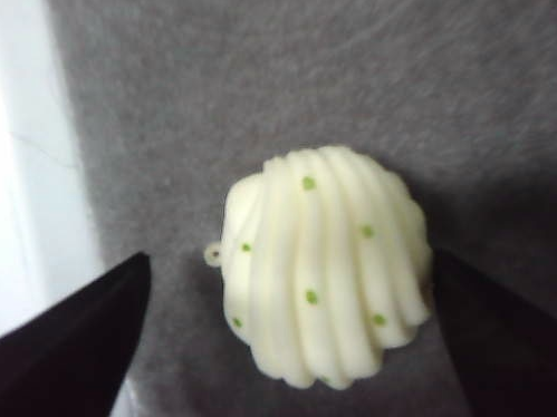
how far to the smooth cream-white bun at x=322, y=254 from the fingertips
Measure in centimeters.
The straight-line distance between the gripper tips and the smooth cream-white bun at x=322, y=254 is 1.4 cm.

